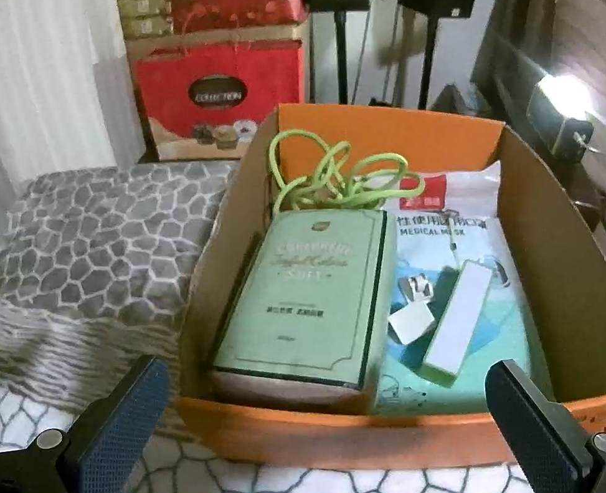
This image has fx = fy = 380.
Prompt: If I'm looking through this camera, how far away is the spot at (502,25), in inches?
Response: It's 33.1 inches away.

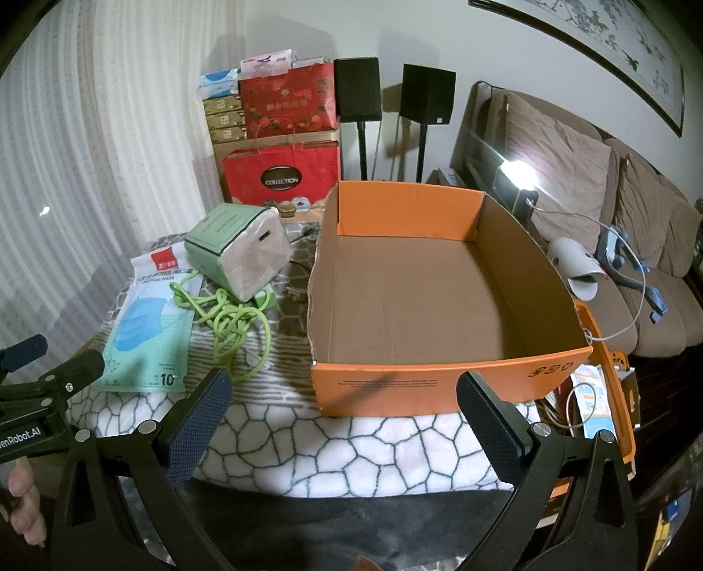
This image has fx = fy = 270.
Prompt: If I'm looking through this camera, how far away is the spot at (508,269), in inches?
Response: It's 12.4 inches away.

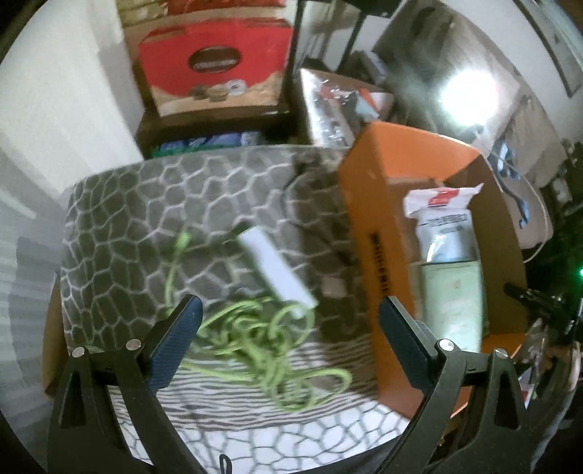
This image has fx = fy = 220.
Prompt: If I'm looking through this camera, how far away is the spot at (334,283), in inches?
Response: It's 9.0 inches away.

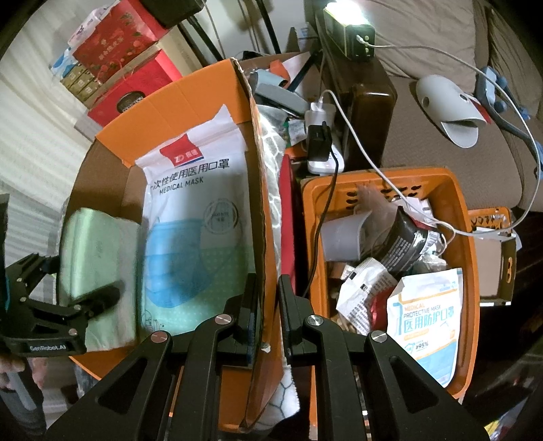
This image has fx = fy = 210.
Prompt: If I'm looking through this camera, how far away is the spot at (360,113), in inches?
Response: It's 10.4 inches away.

